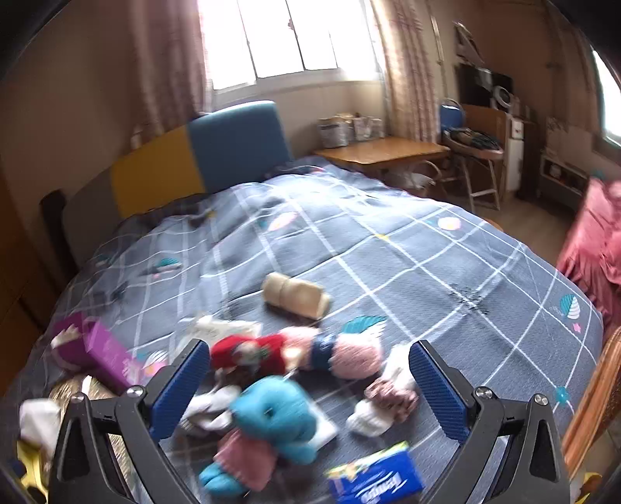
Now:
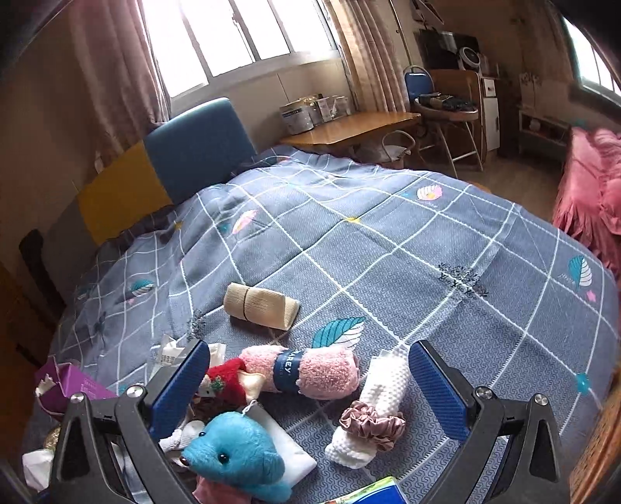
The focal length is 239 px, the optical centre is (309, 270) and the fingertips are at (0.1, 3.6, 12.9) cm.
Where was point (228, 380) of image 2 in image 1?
[272, 350]
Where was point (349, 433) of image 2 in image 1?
[373, 402]
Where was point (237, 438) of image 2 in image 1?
[283, 396]
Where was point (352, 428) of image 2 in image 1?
[376, 398]
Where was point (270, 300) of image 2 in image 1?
[308, 291]
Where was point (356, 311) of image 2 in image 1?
[380, 311]
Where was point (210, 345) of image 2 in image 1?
[246, 324]
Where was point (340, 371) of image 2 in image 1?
[369, 353]
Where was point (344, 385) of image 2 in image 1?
[370, 366]
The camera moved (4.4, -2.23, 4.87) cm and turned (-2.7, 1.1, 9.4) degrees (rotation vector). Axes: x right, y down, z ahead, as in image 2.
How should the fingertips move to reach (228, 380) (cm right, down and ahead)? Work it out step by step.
Same point in image 1: (272, 350)
Lens distortion: too large to triangulate
Depth ≈ 18.6 cm
Right of the camera ≈ -7.1 cm
Down from the camera ≈ 9.7 cm
Offset = (right, down, depth) - fingertips = (-7.1, 9.7, 18.6) - (0.1, 3.6, 12.9) = (-7.2, 6.1, 5.7) cm
Would closing now pinch that exact spot? no
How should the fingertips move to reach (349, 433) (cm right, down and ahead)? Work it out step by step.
Same point in image 1: (373, 402)
Lens distortion: too large to triangulate
Depth ≈ 15.4 cm
Right of the camera ≈ 3.2 cm
Down from the camera ≈ 12.8 cm
Offset = (right, down, depth) - fingertips = (3.2, 12.8, 15.4) - (0.1, 3.6, 12.9) = (3.1, 9.2, 2.5) cm
Would closing now pinch that exact spot? no
